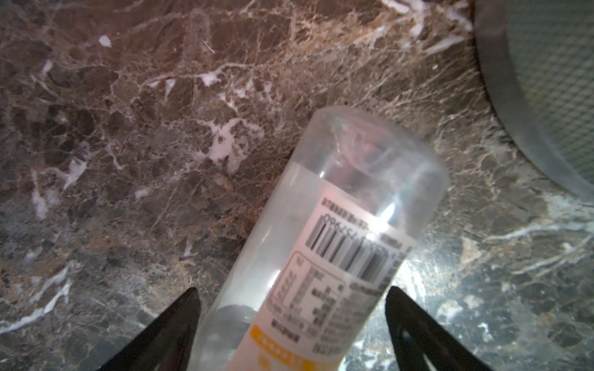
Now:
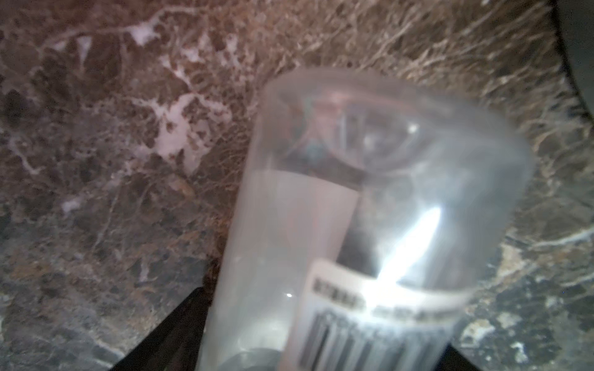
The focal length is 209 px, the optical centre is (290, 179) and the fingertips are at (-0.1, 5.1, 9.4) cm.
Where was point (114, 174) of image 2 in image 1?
[176, 172]
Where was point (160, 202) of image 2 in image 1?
[207, 194]
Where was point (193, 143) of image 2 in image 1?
[235, 152]
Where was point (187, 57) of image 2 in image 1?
[237, 95]
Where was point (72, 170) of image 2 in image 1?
[147, 167]
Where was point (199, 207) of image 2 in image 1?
[235, 198]
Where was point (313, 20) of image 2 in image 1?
[322, 74]
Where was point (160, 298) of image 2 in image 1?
[197, 270]
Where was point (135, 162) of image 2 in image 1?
[193, 163]
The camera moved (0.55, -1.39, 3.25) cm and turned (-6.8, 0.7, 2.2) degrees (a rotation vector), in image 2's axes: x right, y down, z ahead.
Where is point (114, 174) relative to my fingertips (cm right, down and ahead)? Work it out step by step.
Match in image 1: (176, 172)
Lens distortion: small
With the camera's turn undone = (176, 172) rotated by (6.8, -0.7, -2.2) degrees = (171, 151)
Shift in x = 171 − 114 = 57 px
Pixels from centre = 171 − 290 = -119 px
Depth = (focal length × move right − pixels from centre × move ahead) / shift = (209 × 0.55 − (-119) × 3.25) / 57 = (114.95 − (-386.75)) / 57 = 501.7 / 57 = 8.8 cm
Right of the camera = (x − centre x) × depth / focal length = (114 − 290) × 8.8 / 209 = -7.4 cm
Down from the camera = (y − centre y) × depth / focal length = (174 − 179) × 8.8 / 209 = -0.2 cm
Offset = (right, down, depth) − fingertips = (-7.4, -0.2, 8.8) − (-0.1, 5.1, 9.4) = (-7.3, -5.3, -0.6) cm
Between the fingers? no
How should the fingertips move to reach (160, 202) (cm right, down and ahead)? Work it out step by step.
Match in image 1: (207, 194)
Lens distortion: small
With the camera's turn undone = (207, 194) rotated by (6.8, -0.7, -2.2) degrees = (204, 172)
Shift in x = 204 − 160 = 44 px
Pixels from centre = 204 − 290 = -86 px
Depth = (focal length × move right − pixels from centre × move ahead) / shift = (209 × 0.55 − (-86) × 3.25) / 44 = (114.95 − (-279.5)) / 44 = 394.45 / 44 = 9.0 cm
Right of the camera = (x − centre x) × depth / focal length = (160 − 290) × 9.0 / 209 = -5.6 cm
Down from the camera = (y − centre y) × depth / focal length = (202 − 179) × 9.0 / 209 = 1.0 cm
Offset = (right, down, depth) − fingertips = (-5.6, 1.0, 9.0) − (-0.1, 5.1, 9.4) = (-5.5, -4.1, -0.4) cm
Between the fingers? no
